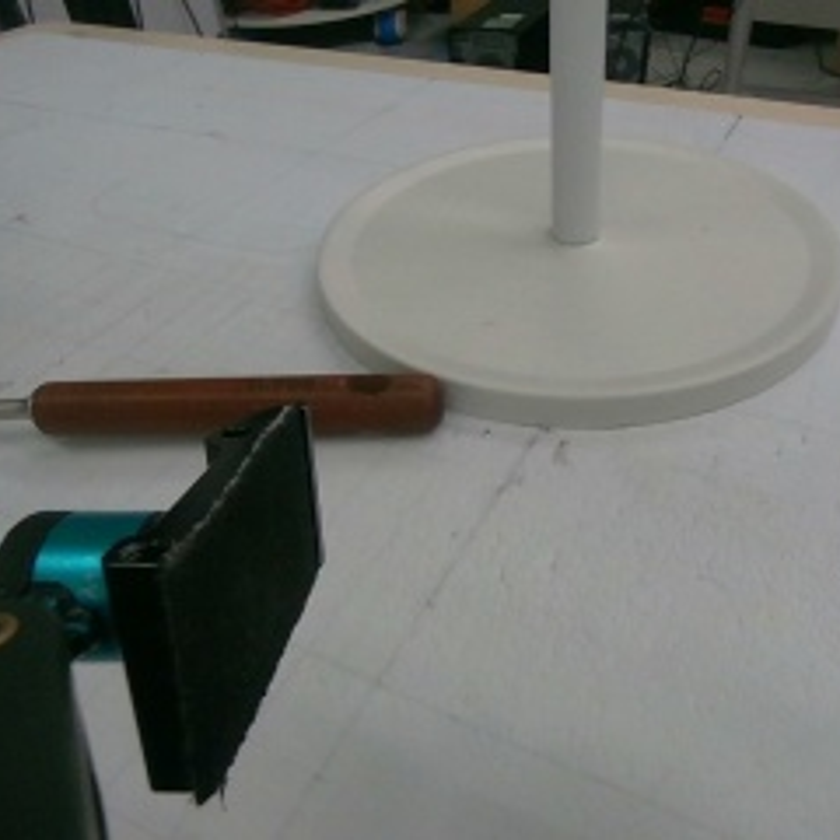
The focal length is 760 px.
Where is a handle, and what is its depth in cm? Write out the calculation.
Position in the image: (362, 404)
Edges: (29, 404), (442, 404)
Apparent size = 442 - 29 = 413 px
Real size ≈ 12.7 cm
Distance from the camera = focal length · real size / apparent size = 760 · 12.7 / 413 = 23.4 cm
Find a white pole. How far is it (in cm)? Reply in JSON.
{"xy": [572, 99], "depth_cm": 26.5}
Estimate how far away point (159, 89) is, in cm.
50.5
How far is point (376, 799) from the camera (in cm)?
15.3
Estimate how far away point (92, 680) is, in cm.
17.6
